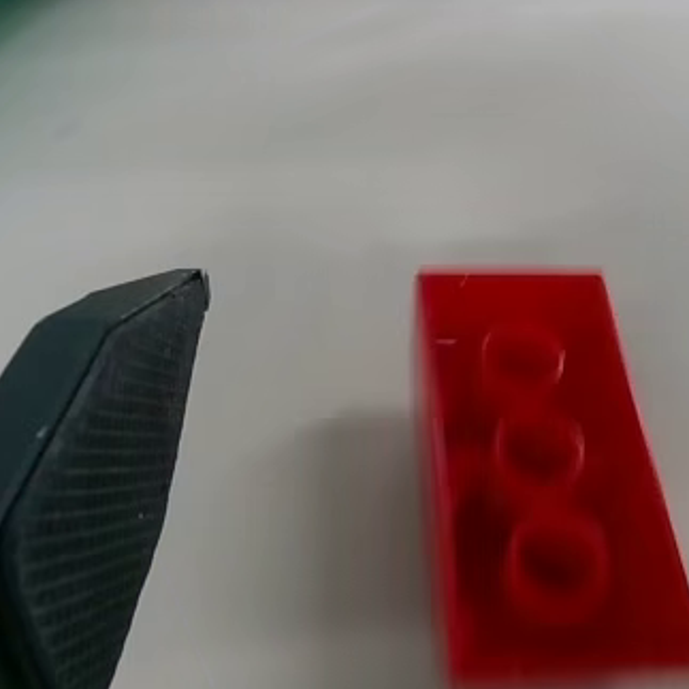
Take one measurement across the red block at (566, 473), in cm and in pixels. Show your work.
True size ≈ 2.9 cm
Edges: (430, 488), (651, 464)
Size in the image = √((651 - 430)² + (488 - 464)²) = 222 px
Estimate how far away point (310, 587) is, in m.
0.116
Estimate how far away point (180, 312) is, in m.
0.093
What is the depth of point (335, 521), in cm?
12.4
